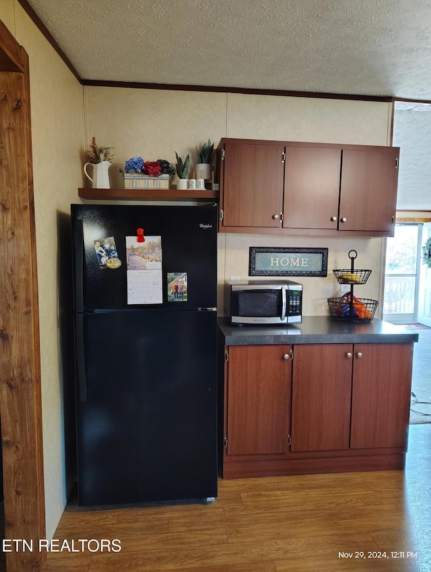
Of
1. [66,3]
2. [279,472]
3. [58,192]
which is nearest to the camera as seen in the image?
[66,3]

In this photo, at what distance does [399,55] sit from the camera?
226 centimetres

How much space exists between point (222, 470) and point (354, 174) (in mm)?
2205

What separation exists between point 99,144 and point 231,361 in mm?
1773

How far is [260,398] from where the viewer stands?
97.8 inches

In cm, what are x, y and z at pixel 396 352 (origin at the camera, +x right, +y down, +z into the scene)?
(119, 44, 255)

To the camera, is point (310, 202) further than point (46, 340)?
Yes

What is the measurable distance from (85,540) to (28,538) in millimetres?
344

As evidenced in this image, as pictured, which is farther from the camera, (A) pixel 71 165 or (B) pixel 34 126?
(A) pixel 71 165

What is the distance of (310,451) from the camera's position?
2.57m

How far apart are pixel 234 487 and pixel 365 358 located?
1178 millimetres

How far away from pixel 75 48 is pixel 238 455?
2.65 meters

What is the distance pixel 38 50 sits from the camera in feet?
6.16

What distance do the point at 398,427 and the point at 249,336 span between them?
122 centimetres

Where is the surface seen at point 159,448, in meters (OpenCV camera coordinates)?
(-0.32, 0.94, 2.23)

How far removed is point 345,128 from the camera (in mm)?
2961

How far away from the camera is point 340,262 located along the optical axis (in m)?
3.05

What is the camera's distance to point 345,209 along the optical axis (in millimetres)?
2723

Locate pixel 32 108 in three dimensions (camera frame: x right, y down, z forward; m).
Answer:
(-0.84, -0.82, 1.79)

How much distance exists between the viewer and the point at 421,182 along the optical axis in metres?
5.72

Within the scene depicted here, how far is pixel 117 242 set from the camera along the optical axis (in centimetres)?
212

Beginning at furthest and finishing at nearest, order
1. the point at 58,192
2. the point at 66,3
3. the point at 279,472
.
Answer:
the point at 279,472 → the point at 58,192 → the point at 66,3

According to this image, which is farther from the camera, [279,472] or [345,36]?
[279,472]
